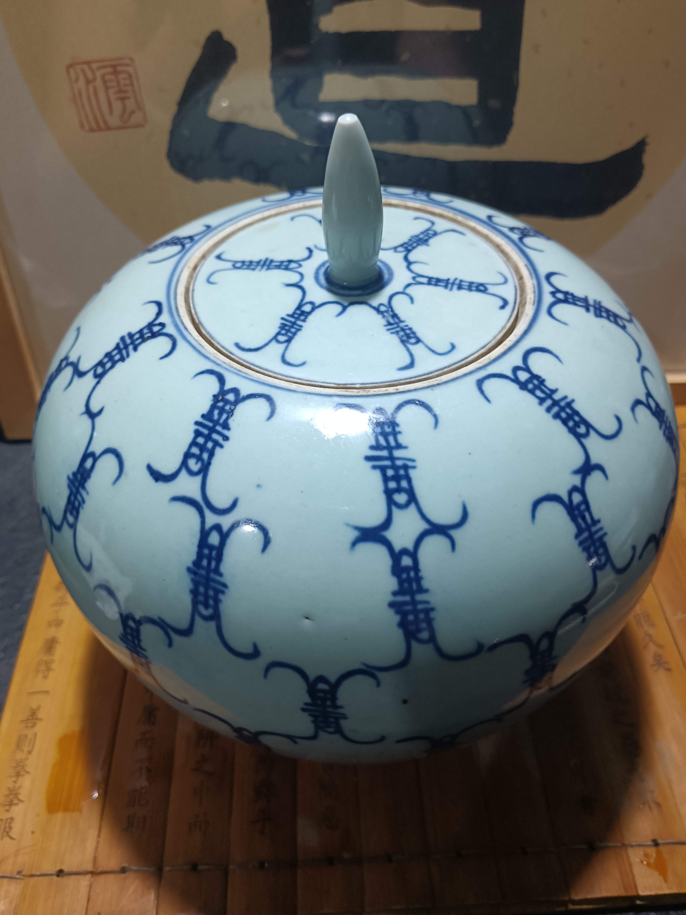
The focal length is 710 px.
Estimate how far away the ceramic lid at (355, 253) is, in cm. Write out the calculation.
Edge pixels: (441, 203), (267, 379)
Real size ≈ 7.7 cm
Size in the image = √((441 - 267)² + (379 - 203)²) = 247 px
Depth = focal length × real size / size in the image = 710 × 7.7 / 247 = 22.1 cm
